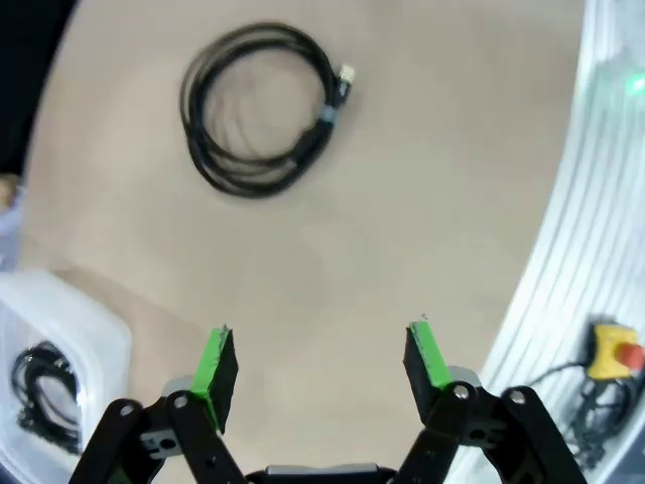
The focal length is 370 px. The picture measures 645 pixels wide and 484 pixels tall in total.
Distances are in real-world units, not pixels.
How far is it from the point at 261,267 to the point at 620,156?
0.55 metres

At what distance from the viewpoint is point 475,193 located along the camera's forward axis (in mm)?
317

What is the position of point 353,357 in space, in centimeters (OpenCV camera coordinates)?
(3.2, 10.8, 35.2)

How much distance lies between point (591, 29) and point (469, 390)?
632 mm

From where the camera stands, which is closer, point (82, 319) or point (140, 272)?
point (82, 319)

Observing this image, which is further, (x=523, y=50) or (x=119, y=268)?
(x=119, y=268)

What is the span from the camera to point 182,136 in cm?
33.6

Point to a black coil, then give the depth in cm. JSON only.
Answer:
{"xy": [46, 387], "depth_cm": 40.0}

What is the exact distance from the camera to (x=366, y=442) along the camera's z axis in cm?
36.7

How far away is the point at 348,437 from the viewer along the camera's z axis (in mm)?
368

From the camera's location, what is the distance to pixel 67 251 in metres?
0.37

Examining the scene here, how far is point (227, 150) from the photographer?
334mm

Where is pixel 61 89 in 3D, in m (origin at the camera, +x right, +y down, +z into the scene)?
(-0.323, -0.199, 0.341)

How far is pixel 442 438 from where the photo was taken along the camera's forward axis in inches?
3.18

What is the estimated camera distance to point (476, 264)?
32.7 centimetres

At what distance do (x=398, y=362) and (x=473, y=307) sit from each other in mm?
92

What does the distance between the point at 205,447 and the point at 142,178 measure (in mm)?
334

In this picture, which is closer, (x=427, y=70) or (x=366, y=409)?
(x=427, y=70)
